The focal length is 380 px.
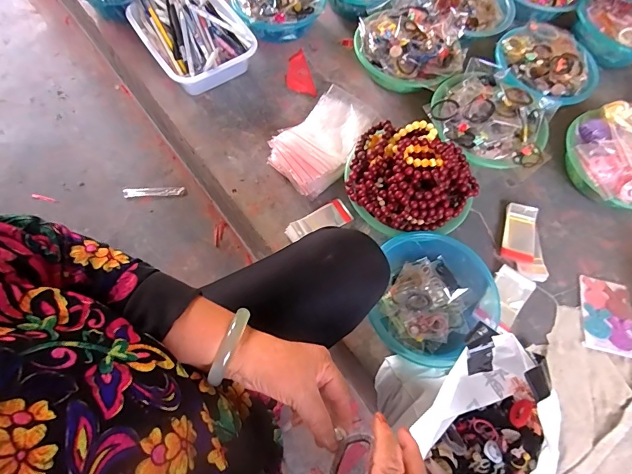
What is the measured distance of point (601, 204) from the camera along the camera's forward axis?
839 millimetres

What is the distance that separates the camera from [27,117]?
1015 millimetres

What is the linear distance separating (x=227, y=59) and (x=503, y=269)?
2.338ft

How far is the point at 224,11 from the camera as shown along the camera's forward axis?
0.878 meters

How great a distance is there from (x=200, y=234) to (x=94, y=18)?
605mm

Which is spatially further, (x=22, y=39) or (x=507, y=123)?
(x=22, y=39)

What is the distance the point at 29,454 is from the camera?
6.67 inches

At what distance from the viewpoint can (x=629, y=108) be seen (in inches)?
32.43

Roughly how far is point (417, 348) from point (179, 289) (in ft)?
1.513

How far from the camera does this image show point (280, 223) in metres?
0.759

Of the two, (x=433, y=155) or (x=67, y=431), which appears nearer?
(x=67, y=431)

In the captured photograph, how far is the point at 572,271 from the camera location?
78.4 centimetres

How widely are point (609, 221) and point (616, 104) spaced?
0.241 metres

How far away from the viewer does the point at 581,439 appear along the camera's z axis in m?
0.663

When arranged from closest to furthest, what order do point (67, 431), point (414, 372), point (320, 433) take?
1. point (67, 431)
2. point (320, 433)
3. point (414, 372)

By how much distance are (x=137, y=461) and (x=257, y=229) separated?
0.559 m

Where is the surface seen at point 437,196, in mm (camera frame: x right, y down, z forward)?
(206, -70, 670)

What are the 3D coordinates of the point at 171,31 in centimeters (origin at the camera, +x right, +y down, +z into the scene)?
(-31.7, -44.7, 80.9)

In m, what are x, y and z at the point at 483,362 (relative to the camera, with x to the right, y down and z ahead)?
(0.215, 0.162, 0.509)

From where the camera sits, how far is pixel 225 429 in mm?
313

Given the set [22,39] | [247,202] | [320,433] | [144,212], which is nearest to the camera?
[320,433]

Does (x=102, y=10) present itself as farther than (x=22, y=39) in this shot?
No

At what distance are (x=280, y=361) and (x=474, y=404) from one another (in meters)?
0.327
